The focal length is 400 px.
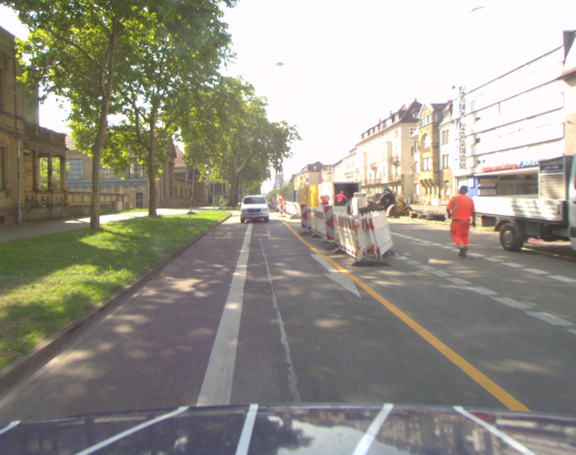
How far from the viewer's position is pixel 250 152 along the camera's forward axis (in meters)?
69.4

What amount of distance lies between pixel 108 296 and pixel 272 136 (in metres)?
50.8

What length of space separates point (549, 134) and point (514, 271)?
125 ft

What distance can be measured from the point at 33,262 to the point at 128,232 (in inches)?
281

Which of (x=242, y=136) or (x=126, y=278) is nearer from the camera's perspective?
(x=126, y=278)

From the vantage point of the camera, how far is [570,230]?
821 centimetres

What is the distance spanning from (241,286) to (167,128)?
72.2ft

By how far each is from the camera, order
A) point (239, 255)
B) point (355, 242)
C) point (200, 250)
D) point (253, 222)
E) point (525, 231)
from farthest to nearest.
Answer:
point (253, 222)
point (200, 250)
point (239, 255)
point (525, 231)
point (355, 242)

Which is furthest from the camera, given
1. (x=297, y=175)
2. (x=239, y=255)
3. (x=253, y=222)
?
(x=253, y=222)

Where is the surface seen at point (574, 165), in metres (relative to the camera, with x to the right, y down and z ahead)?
(5.48, -1.22, 8.20)

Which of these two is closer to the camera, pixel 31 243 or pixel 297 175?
pixel 31 243

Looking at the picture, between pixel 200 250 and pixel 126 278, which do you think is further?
pixel 200 250

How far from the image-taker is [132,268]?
8658 mm

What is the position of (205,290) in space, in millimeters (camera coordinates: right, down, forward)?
(-1610, 1184, 7493)

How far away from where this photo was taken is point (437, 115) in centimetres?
6151

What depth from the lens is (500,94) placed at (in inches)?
1827

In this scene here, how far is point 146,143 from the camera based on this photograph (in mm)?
26747

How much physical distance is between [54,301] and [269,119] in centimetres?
5545

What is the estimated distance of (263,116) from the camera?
65.1 meters

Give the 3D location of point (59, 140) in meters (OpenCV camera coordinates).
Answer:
(-14.73, -5.54, 23.88)

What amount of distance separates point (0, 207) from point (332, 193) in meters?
21.9

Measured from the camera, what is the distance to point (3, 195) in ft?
59.0

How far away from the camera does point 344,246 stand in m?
10.3
